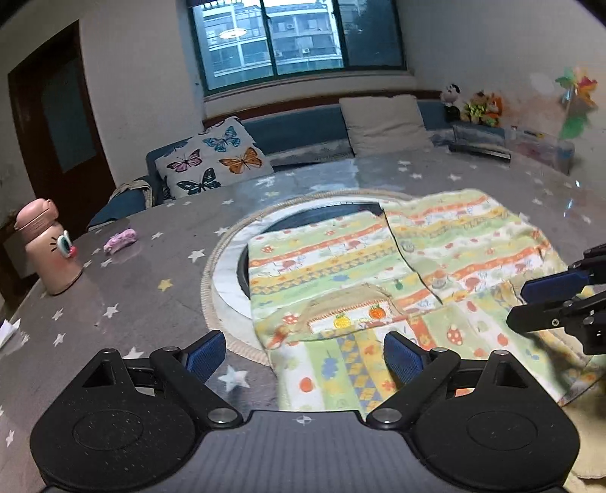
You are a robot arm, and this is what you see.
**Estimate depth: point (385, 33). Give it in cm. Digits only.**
208.6

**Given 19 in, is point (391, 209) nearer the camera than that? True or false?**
true

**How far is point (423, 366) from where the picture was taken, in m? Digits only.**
0.099

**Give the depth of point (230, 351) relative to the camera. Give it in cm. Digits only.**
20.5

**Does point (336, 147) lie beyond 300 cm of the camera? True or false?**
false

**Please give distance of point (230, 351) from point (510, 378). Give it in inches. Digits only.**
7.3

